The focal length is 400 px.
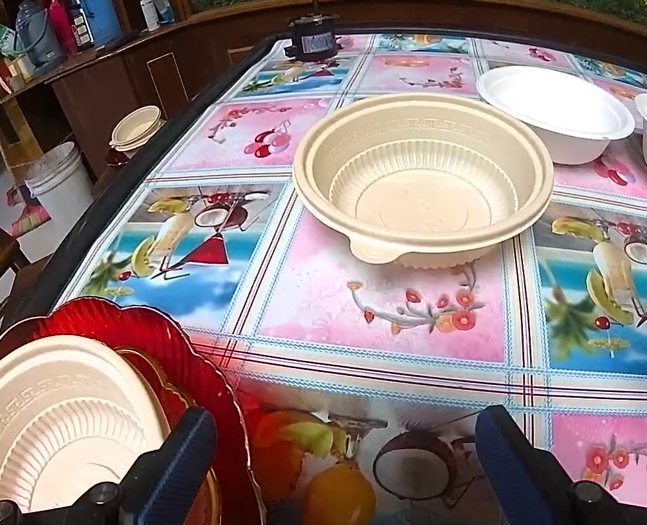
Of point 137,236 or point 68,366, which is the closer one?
point 68,366

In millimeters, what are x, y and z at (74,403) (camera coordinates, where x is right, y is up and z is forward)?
(-121, -64, 156)

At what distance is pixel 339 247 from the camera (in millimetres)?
230

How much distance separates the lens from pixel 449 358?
17.2 cm

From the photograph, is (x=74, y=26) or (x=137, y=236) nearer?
(x=137, y=236)

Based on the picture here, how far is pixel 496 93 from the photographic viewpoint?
28.3 centimetres

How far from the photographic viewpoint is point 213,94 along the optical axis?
1.452 feet

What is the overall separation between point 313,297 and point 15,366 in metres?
0.158

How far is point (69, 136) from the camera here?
1.684 meters

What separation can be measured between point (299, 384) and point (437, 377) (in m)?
0.062

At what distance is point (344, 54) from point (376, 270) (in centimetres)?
39.5

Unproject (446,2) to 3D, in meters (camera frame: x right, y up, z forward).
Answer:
(0.342, 0.777, 0.951)

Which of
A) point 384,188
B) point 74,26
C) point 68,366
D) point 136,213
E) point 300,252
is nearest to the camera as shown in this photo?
point 68,366

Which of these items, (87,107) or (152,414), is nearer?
(152,414)

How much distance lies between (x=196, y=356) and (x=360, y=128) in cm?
18.2

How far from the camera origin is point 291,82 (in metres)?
0.429

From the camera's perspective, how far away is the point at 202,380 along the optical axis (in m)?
0.138

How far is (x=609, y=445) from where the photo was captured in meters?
0.126

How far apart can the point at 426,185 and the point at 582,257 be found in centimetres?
11.1

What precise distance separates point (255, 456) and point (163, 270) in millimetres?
138

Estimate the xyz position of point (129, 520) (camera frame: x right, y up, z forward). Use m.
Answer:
(-0.040, -0.050, 0.060)

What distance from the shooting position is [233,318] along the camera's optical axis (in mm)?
206

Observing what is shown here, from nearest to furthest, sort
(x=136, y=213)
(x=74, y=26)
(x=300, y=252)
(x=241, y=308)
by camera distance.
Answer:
1. (x=241, y=308)
2. (x=300, y=252)
3. (x=136, y=213)
4. (x=74, y=26)
